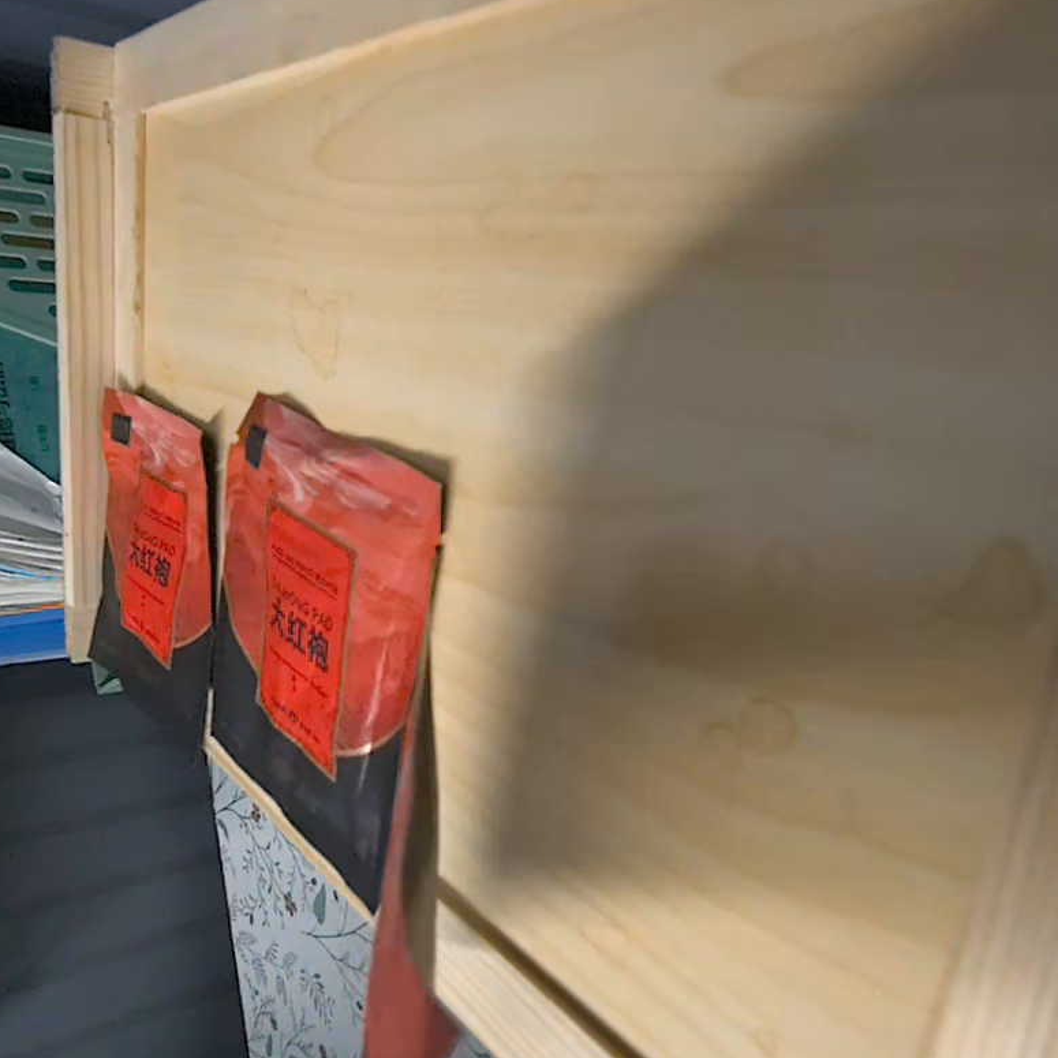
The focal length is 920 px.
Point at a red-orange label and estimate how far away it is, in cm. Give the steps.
Location: (313, 563)
Opposite edges: (302, 748), (311, 525)
Size in the image = √((311 − 302)² + (748 − 525)²) = 223 px
Physical size ≈ 4.8 cm
Distance from the camera = focal length × physical size ÷ size in the image = 920 × 4.8 ÷ 223 = 19.8 cm
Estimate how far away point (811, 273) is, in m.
0.105
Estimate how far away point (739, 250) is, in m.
0.112
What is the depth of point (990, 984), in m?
0.091
